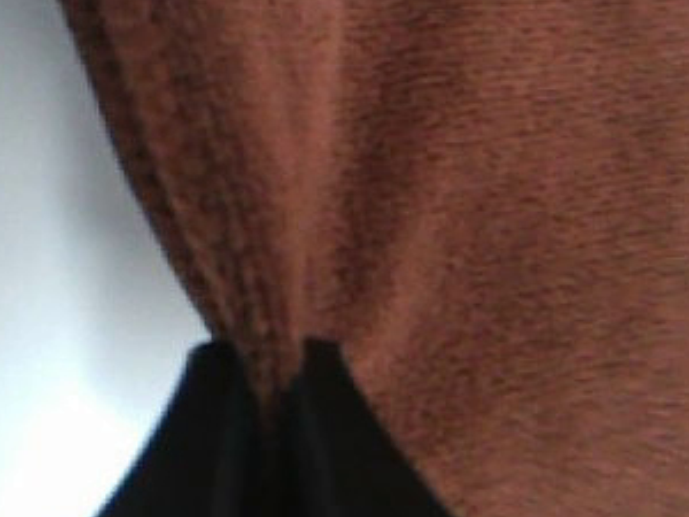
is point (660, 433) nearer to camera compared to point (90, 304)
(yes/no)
no
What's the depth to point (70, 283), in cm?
That's 15.9 cm.
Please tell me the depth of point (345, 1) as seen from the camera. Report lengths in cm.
Approximately 14.9 cm.
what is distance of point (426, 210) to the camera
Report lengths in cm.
Close to 16.1 cm.
